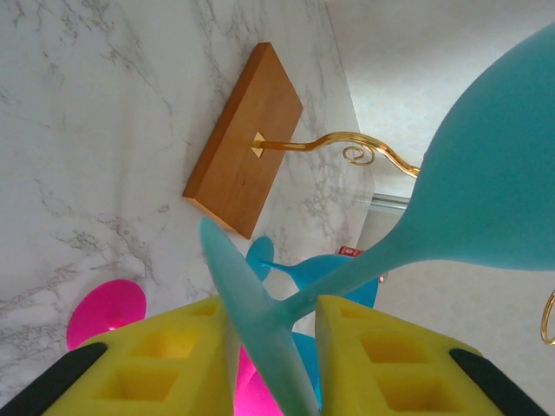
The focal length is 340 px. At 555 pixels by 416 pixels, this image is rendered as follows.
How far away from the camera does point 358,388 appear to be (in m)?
0.052

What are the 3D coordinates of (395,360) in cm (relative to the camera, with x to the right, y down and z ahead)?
(2.5, 3.2, 7.0)

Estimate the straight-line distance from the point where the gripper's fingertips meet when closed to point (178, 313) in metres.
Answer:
0.030

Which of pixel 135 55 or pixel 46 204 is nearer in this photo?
pixel 46 204

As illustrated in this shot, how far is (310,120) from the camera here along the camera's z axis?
566mm

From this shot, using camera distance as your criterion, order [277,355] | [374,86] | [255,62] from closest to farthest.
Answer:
[277,355] < [255,62] < [374,86]

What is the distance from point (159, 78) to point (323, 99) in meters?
0.353

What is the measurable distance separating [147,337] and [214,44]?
349mm

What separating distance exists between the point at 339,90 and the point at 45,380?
663 millimetres

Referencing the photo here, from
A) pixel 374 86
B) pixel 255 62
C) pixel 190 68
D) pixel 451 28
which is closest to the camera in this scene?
pixel 190 68

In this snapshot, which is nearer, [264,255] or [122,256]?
[122,256]

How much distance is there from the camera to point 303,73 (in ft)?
1.712

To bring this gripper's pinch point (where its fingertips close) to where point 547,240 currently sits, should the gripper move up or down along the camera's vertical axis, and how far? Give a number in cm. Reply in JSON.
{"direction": "up", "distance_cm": 2.1}

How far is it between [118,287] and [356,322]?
0.283 meters

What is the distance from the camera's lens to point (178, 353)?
72 millimetres

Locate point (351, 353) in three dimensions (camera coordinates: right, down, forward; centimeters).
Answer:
(1.4, 2.7, 6.2)

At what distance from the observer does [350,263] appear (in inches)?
4.12

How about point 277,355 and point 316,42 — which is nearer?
point 277,355

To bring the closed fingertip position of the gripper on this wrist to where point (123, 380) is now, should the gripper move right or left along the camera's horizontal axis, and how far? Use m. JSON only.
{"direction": "left", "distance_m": 0.027}

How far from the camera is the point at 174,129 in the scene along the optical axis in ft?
1.077

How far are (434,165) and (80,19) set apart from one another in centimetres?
26.2

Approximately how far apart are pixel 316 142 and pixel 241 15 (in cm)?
17.0

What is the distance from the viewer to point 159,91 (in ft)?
1.004

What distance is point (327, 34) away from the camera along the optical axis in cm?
56.5

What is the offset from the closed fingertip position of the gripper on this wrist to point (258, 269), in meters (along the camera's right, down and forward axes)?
(-0.027, 0.062, 0.400)

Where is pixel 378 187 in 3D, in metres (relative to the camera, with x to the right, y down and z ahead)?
(0.296, -0.055, 0.985)

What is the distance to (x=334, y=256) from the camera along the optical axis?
0.435 metres
